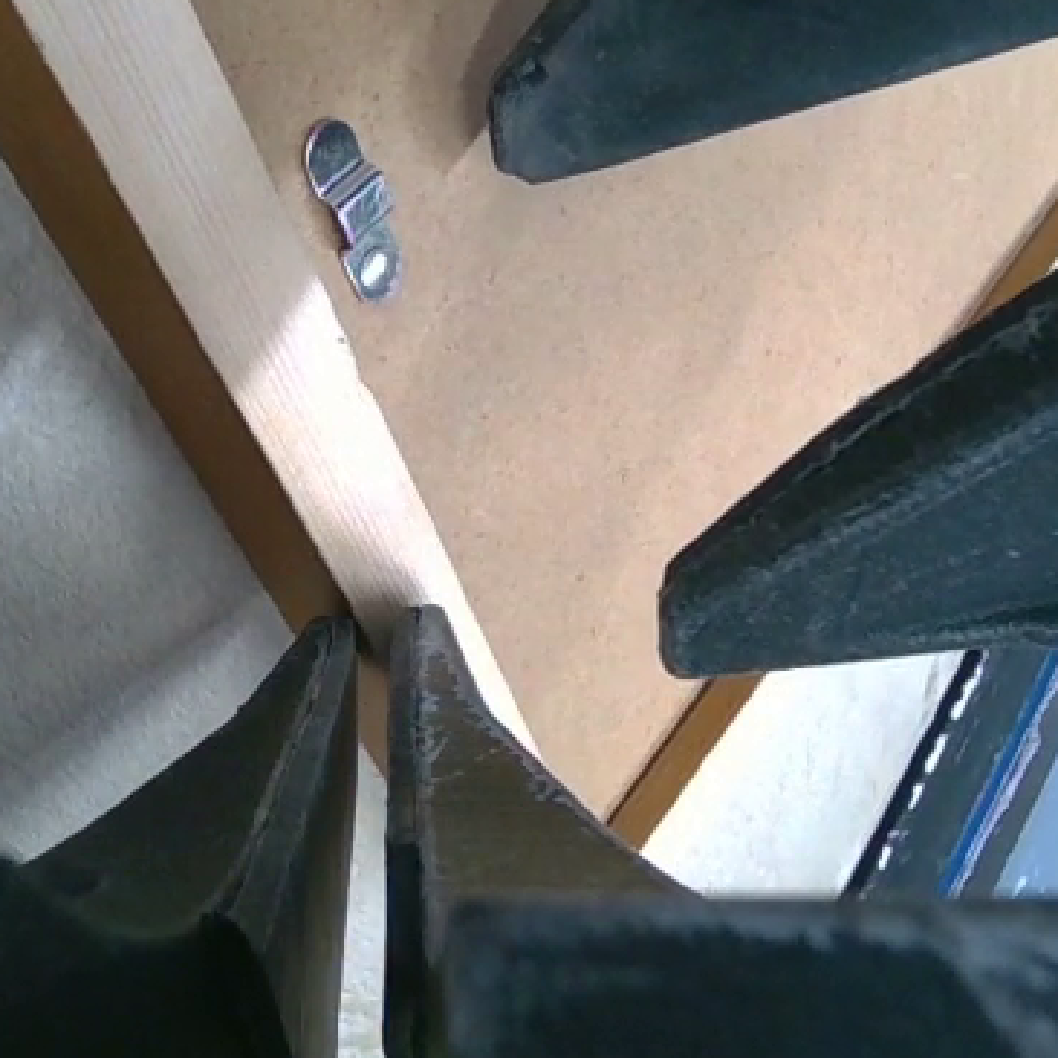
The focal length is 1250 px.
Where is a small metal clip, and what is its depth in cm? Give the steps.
Position in the image: (351, 183)
Endpoints: (322, 119), (392, 291)
Apparent size = √((392 - 322)² + (291 - 119)²) = 186 px
True size ≈ 2.2 cm
Depth = focal length × true size / apparent size = 1250 × 2.2 / 186 = 14.8 cm
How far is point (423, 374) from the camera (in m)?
0.156
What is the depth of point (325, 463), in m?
0.131
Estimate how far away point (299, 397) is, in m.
0.126
